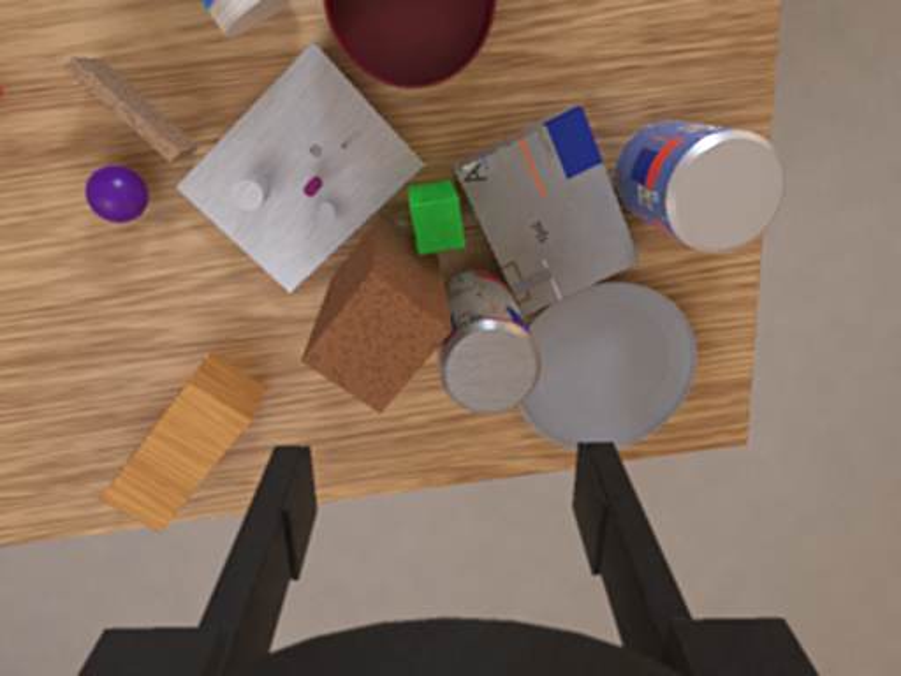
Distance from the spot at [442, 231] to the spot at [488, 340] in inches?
about 3.1 inches
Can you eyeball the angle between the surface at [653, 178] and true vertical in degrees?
about 0°
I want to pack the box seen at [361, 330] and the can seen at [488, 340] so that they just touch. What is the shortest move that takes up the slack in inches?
about 0.6 inches
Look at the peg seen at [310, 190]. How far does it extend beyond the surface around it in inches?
about 1.3 inches
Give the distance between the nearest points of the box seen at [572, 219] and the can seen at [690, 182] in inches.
about 0.4 inches
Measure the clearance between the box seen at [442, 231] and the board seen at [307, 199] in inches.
about 0.2 inches
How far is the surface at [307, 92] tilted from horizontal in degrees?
about 0°
